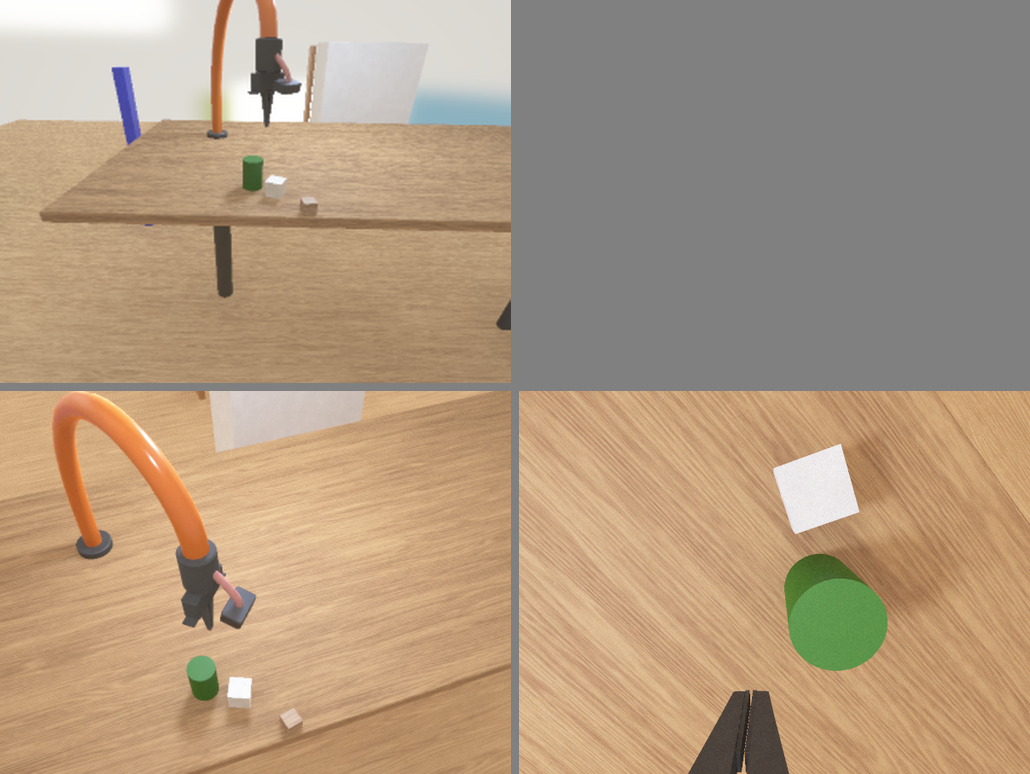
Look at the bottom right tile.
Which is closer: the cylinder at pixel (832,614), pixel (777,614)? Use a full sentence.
Of the cylinder at pixel (832,614) and pixel (777,614), the shallower in depth is the cylinder at pixel (832,614).
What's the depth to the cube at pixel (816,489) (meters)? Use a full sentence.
The camera is separated from the cube at pixel (816,489) by 0.204 meters.
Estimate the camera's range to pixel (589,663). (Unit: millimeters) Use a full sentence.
From the viewpoint of this photo, pixel (589,663) is 281 millimeters away.
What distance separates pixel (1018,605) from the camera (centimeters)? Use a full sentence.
The camera sees pixel (1018,605) at a depth of 26.9 centimeters.
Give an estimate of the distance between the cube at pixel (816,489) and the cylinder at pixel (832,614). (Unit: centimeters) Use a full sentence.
Taking depth into account, the cube at pixel (816,489) and the cylinder at pixel (832,614) are 8.0 centimeters apart.
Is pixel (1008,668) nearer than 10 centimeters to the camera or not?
Nope.
